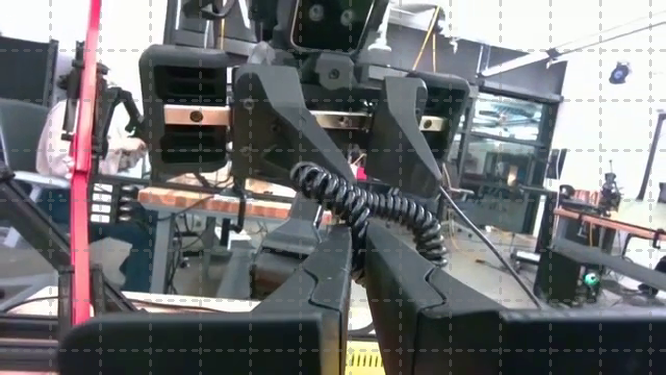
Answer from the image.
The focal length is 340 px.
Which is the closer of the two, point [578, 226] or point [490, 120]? point [578, 226]
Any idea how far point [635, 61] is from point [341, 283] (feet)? 19.9 feet
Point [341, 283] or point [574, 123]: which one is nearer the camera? point [341, 283]
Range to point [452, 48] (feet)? 15.8 feet
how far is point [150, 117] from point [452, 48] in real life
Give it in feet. 17.5 feet
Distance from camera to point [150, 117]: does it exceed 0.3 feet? yes
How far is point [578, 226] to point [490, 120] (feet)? 7.5 feet
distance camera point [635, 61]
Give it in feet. 14.3 feet
